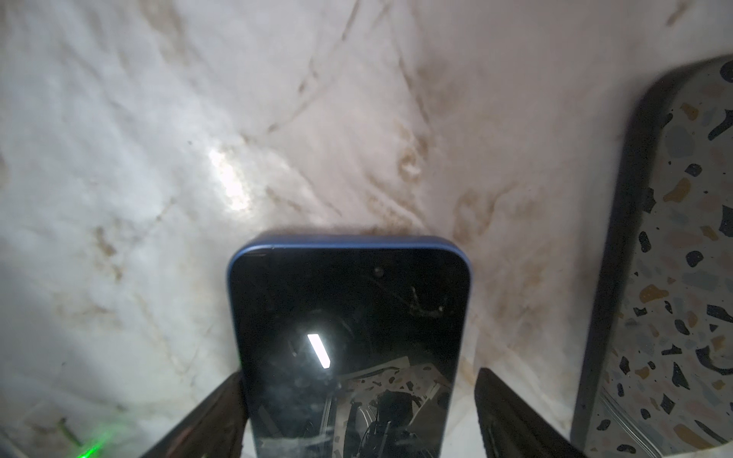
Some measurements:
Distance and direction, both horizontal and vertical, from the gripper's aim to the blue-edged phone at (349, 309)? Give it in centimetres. Roughly 0.4 cm left and 3.6 cm up.
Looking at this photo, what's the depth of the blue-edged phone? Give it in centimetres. Depth: 7.6 cm.
